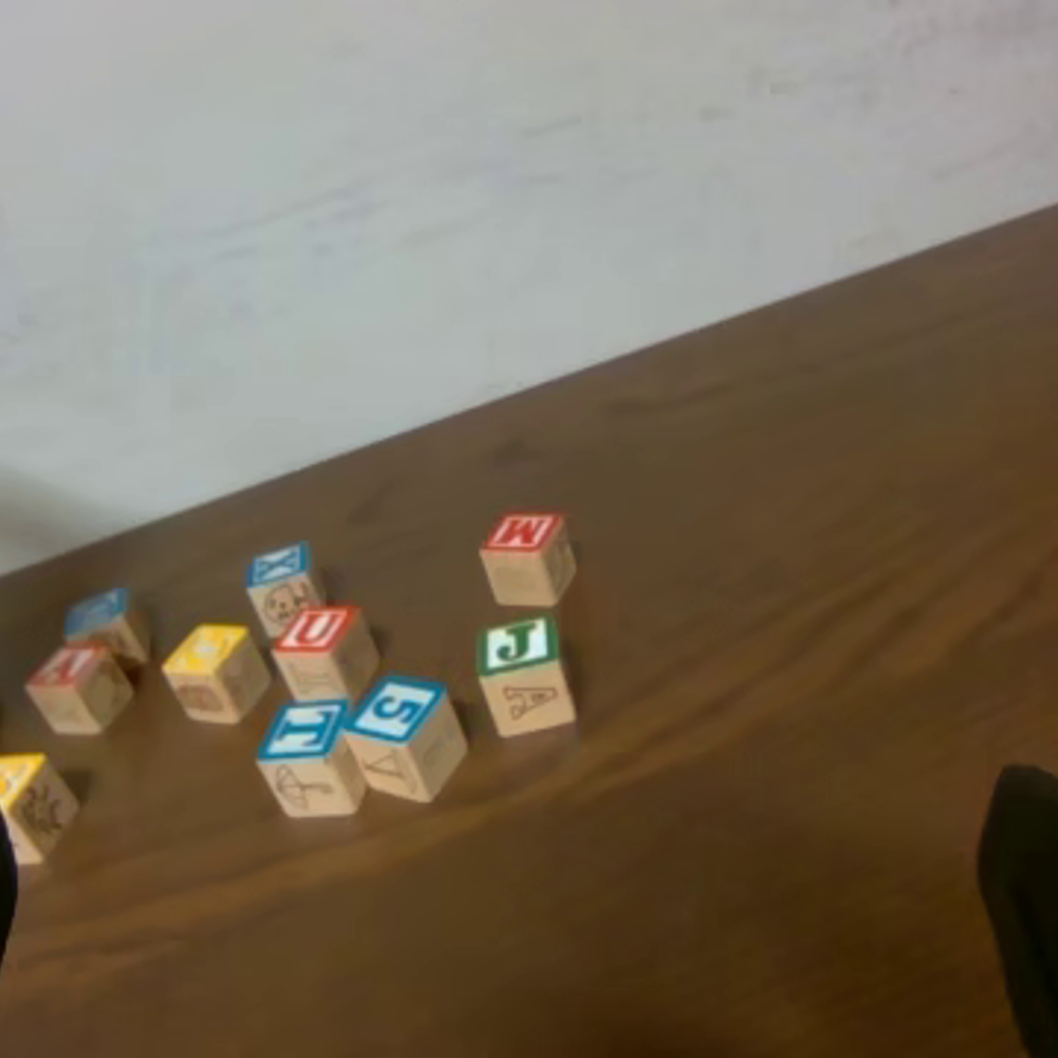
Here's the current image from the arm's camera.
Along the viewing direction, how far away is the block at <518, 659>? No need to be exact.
345 mm.
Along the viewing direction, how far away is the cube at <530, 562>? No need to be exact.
410 mm.
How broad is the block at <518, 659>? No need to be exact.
30 mm.
